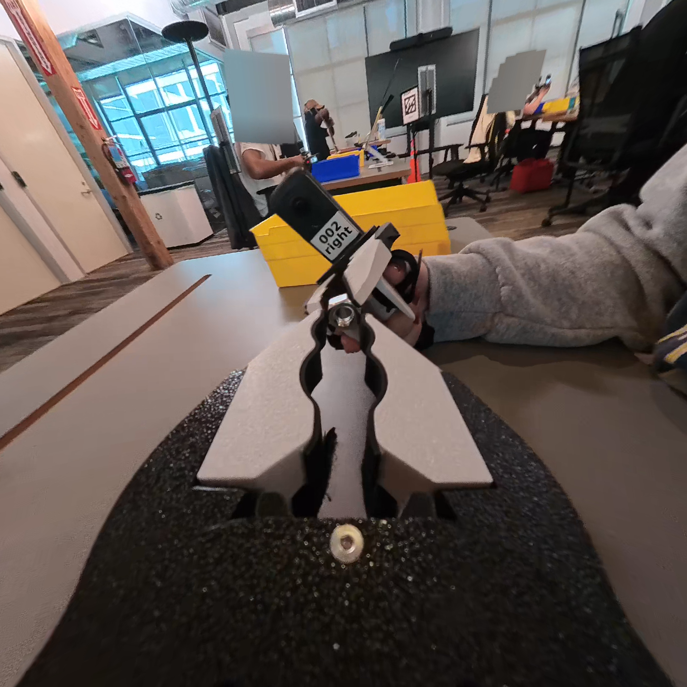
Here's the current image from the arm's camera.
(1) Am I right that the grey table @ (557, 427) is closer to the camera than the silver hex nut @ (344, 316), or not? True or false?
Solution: False
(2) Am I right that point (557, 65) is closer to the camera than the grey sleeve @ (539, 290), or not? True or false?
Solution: False
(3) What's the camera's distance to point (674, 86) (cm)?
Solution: Somewhere near 157.9 centimeters.
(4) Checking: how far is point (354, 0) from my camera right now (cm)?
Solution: I'd say 461.2 centimeters.
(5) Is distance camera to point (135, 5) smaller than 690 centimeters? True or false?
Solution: True
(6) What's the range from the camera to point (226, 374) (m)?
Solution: Estimated at 0.321 meters.
